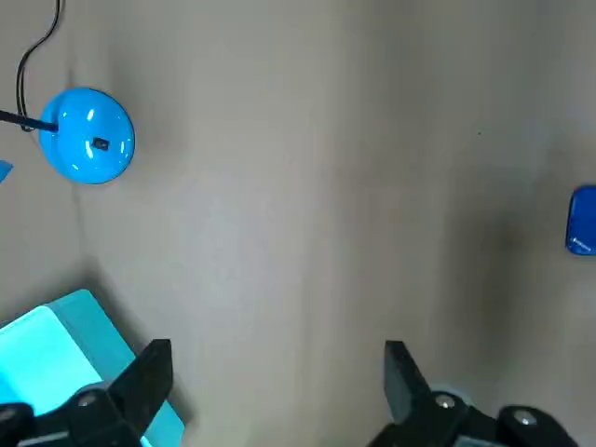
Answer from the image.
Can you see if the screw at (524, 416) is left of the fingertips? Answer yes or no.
No
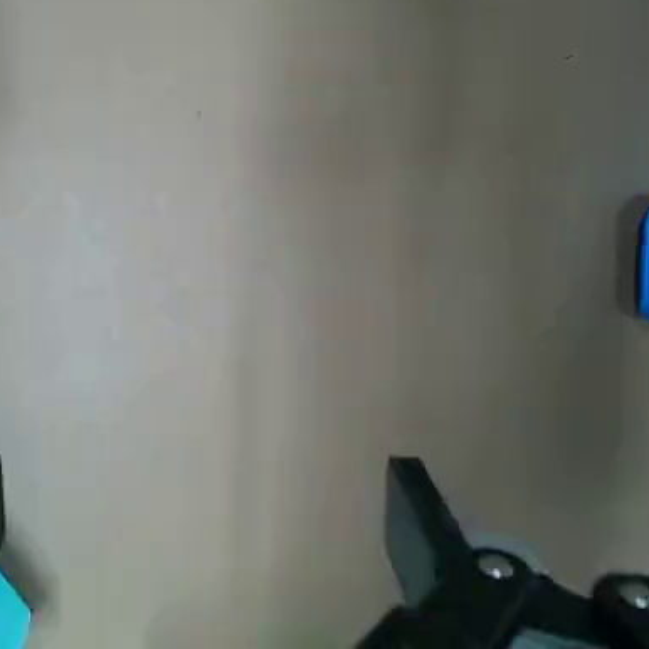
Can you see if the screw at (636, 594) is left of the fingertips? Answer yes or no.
No
